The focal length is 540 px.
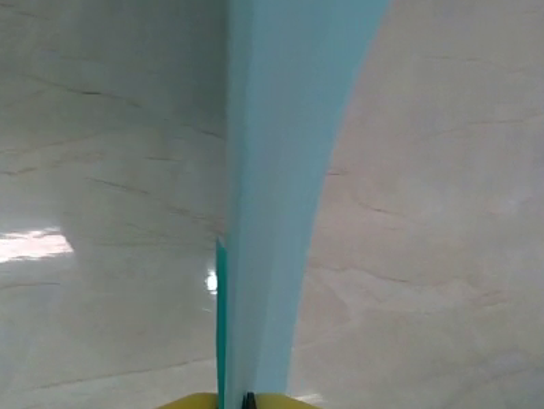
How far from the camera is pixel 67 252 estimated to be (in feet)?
0.501

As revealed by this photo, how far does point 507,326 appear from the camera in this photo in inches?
10.54

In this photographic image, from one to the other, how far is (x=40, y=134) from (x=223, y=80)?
53mm

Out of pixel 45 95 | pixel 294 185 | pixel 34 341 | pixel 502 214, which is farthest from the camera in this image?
pixel 502 214

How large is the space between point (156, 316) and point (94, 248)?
0.034 meters

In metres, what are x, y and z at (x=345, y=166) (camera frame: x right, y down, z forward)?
(0.025, -0.013, 0.187)

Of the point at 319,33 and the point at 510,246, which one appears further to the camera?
the point at 510,246

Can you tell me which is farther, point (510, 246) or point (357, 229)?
point (510, 246)

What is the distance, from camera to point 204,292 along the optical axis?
0.180 m

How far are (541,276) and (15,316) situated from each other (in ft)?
0.763

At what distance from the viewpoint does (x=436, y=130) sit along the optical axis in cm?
19.9

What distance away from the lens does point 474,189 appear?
8.67 inches

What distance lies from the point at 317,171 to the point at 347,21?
48 millimetres

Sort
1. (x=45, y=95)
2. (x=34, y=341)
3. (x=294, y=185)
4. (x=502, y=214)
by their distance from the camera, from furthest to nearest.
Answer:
(x=502, y=214) > (x=294, y=185) > (x=34, y=341) > (x=45, y=95)

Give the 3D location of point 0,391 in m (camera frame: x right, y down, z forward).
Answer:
(-0.085, 0.058, 0.159)

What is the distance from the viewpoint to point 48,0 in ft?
0.417

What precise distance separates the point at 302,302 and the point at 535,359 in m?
0.162

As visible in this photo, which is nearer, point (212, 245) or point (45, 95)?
point (45, 95)

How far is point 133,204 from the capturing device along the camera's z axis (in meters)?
0.157

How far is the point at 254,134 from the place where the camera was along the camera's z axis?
0.167 metres

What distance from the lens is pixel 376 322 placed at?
0.735ft

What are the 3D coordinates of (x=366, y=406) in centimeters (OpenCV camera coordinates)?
(4.2, 9.1, 24.3)
